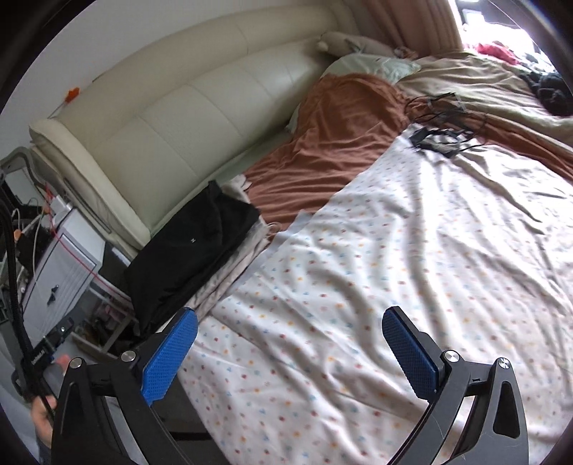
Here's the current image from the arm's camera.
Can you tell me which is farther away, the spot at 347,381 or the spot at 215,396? Between the spot at 347,381 and the spot at 215,396, the object deeper in the scene is the spot at 215,396.
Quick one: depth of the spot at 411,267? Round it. From where the picture was taken, the spot at 411,267 is about 30 centimeters away.
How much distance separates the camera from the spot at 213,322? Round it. From the viewpoint of this photo, the spot at 213,322 is 36 centimeters away.
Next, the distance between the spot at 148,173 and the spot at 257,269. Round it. The straight-line distance between the spot at 148,173 and the spot at 257,269 is 54 centimeters.
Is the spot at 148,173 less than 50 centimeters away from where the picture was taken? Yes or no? no
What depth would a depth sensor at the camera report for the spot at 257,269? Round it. The photo places the spot at 257,269 at a depth of 41 centimeters.
